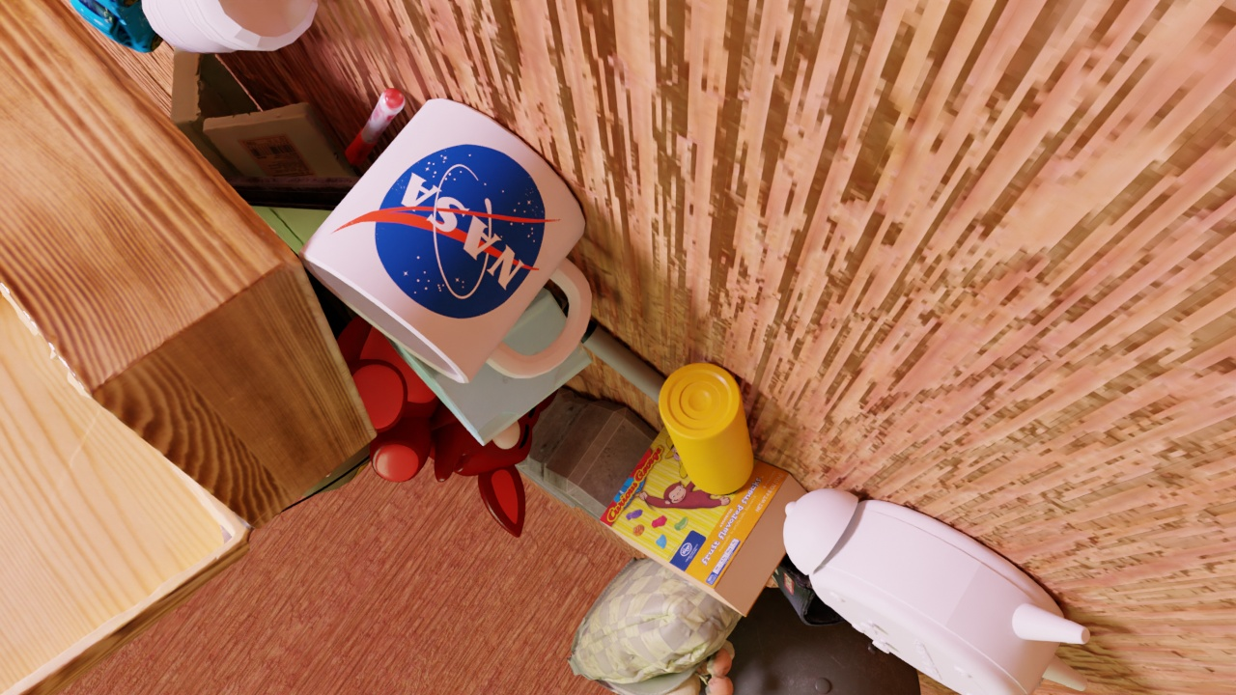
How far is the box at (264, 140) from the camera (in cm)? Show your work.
Endpoints: (179, 51), (331, 210)
Physical size ~ 15.2 cm
Size in the image = sqrt((331 - 179)**2 + (210 - 51)**2) = 220 px
Focal length ~ 890 px
Distance from the camera = focal length * physical size / size in the image = 890 * 15.2 / 220 = 61.5 cm
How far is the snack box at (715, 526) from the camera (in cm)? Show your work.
Endpoints: (636, 465), (783, 555)
Physical size ~ 12.0 cm
Size in the image = sqrt((783 - 636)**2 + (555 - 465)**2) = 172 px
Distance from the camera = focal length * physical size / size in the image = 890 * 12.0 / 172 = 62.1 cm
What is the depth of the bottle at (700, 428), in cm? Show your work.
Endpoints: (692, 363), (719, 494)
Physical size ~ 7.9 cm
Size in the image = sqrt((719 - 692)**2 + (494 - 363)**2) = 134 px
Distance from the camera = focal length * physical size / size in the image = 890 * 7.9 / 134 = 52.5 cm
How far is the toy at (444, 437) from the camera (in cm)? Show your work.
Endpoints: (337, 337), (538, 417)
Physical size ~ 16.5 cm
Size in the image = sqrt((538 - 337)**2 + (417 - 337)**2) = 216 px
Distance from the camera = focal length * physical size / size in the image = 890 * 16.5 / 216 = 68.0 cm
